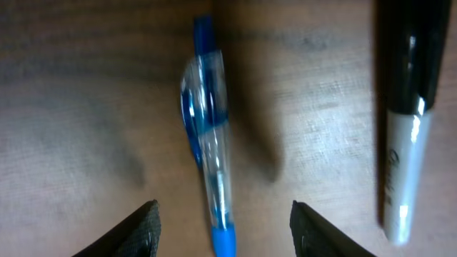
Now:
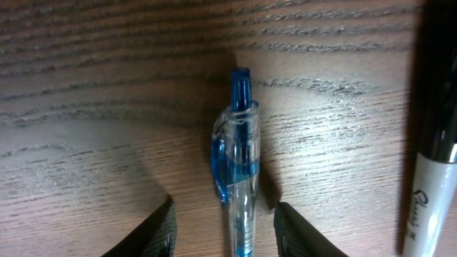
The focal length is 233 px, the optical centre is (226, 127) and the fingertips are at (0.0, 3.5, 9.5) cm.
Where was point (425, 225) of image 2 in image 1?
[399, 187]
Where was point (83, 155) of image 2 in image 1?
[63, 111]
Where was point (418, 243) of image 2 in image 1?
[395, 208]
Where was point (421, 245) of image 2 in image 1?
[398, 212]
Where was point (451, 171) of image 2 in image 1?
[418, 125]
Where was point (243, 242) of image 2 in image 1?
[219, 202]
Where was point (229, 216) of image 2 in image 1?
[205, 175]
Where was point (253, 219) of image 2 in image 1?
[227, 175]
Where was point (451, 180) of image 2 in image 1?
[419, 135]
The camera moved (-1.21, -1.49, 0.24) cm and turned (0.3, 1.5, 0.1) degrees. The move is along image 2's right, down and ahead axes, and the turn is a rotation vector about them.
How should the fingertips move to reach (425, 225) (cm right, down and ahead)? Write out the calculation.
Same point in image 1: (399, 187)
Lens distortion: small
Corrected for the turn = (399, 187) rotated by (-0.3, -1.5, -0.1) degrees = (390, 187)
Disparity in y = 187 − 225 = -38 px
Pixels from centre = 187 − 127 = 60 px
Depth = (focal length × move down − pixels from centre × move ahead) / disparity = (233 × (-1.49) − 60 × 0.24) / (-38) = (-347.17 − 14.4) / (-38) = -361.57 / (-38) = 9.5 cm
Right of the camera = (x − centre x) × depth / focal length = (425 − 226) × 9.5 / 233 = 8.1 cm
Down from the camera = (y − centre y) × depth / focal length = (225 − 127) × 9.5 / 233 = 4.0 cm
From the fingertips = (right, down, depth) − fingertips = (8.1, 4.0, 9.5) − (0.0, 3.5, 9.5) = (8.1, 0.5, 0.0) cm
Between the fingers? no
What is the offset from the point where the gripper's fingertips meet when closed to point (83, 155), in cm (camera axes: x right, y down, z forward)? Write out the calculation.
Same point in image 1: (63, 111)
Lens distortion: small
Corrected for the turn = (63, 111) rotated by (-0.3, -1.5, -0.1) degrees = (54, 112)
Disparity in y = 112 − 155 = -43 px
Pixels from centre = 112 − 127 = -15 px
Depth = (focal length × move down − pixels from centre × move ahead) / disparity = (233 × (-1.49) − (-15) × 0.24) / (-43) = (-347.17 − (-3.6)) / (-43) = -343.57 / (-43) = 8.0 cm
Right of the camera = (x − centre x) × depth / focal length = (83 − 226) × 8.0 / 233 = -4.9 cm
Down from the camera = (y − centre y) × depth / focal length = (155 − 127) × 8.0 / 233 = 1.0 cm
From the fingertips = (right, down, depth) − fingertips = (-4.9, 1.0, 8.0) − (0.0, 3.5, 9.5) = (-4.9, -2.5, -1.5) cm
Between the fingers? no
